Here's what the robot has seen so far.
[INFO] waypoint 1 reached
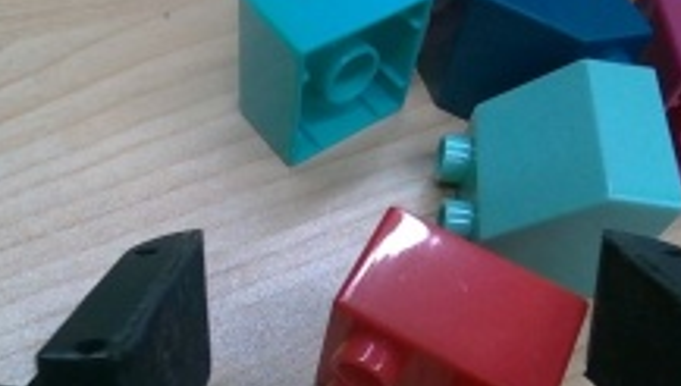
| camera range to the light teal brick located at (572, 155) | 11.5 cm |
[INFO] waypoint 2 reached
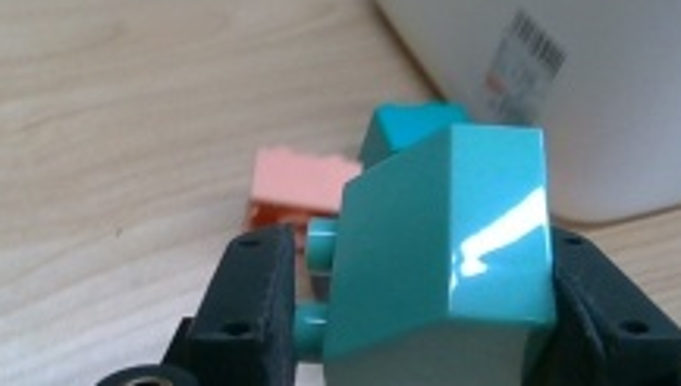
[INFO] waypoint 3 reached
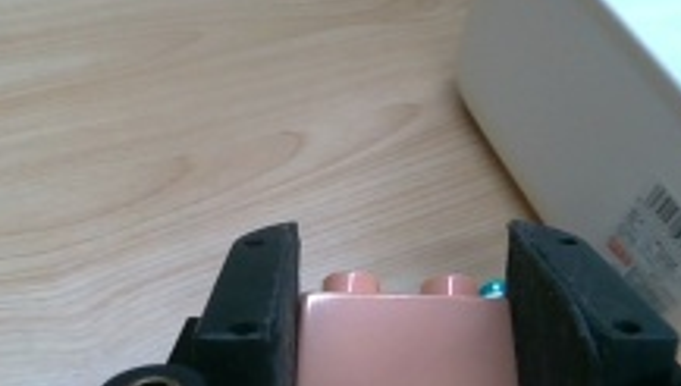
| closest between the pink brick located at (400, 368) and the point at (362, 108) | the pink brick located at (400, 368) |
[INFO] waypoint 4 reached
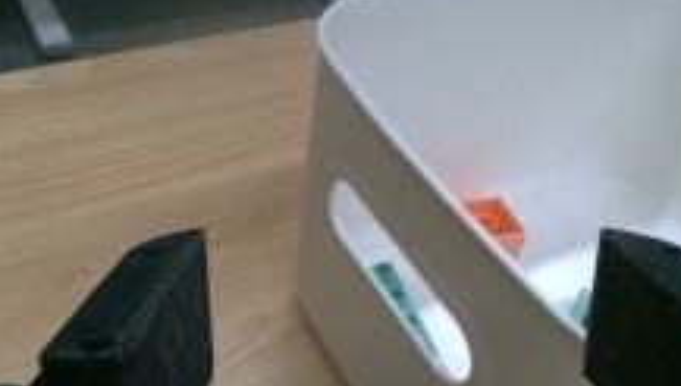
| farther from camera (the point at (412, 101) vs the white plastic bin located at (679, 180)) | the white plastic bin located at (679, 180) |
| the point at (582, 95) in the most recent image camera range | 37.3 cm |
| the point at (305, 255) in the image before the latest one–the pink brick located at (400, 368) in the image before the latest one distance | 12.7 cm |
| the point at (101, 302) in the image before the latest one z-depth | 20.1 cm |
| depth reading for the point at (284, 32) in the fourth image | 51.2 cm |
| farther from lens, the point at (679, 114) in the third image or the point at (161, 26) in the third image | the point at (161, 26) in the third image |
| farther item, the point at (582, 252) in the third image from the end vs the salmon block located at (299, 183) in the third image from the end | the salmon block located at (299, 183) in the third image from the end |
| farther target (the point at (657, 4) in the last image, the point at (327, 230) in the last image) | the point at (657, 4) in the last image |
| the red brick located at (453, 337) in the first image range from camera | 8.9 cm |
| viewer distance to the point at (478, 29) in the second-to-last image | 23.8 cm |
